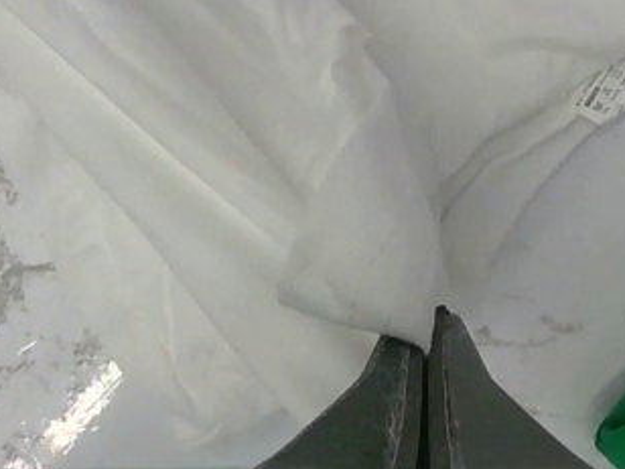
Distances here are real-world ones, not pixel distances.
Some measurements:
- the point at (x=157, y=378) → the point at (x=197, y=329) length: 23 mm
- the point at (x=197, y=329) z-depth: 256 mm
- the point at (x=157, y=378) observed depth: 265 mm
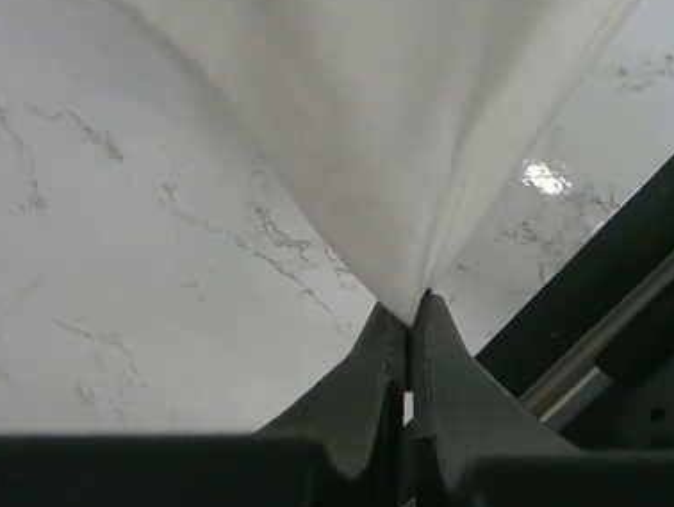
- the point at (x=241, y=299) → the point at (x=82, y=252) length: 54 mm
- the point at (x=115, y=275) z-depth: 245 mm
- the point at (x=204, y=225) observed depth: 234 mm
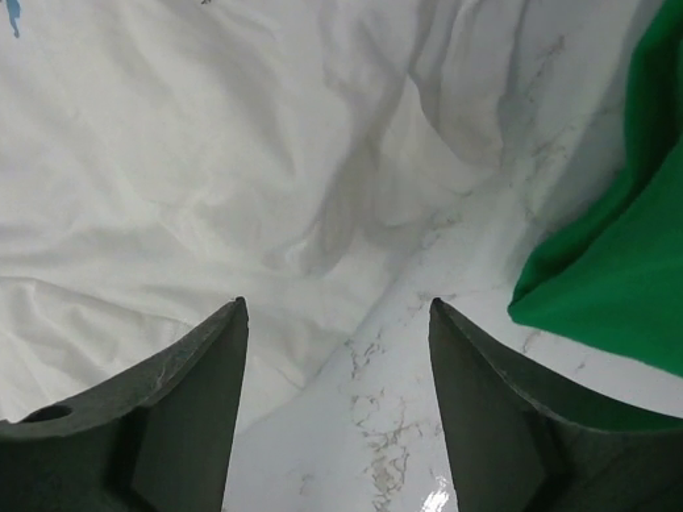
- the point at (x=652, y=342) → the point at (x=117, y=269) length: 214 mm
- the point at (x=54, y=381) z-depth: 267 mm
- the point at (x=579, y=431) observed depth: 59 mm
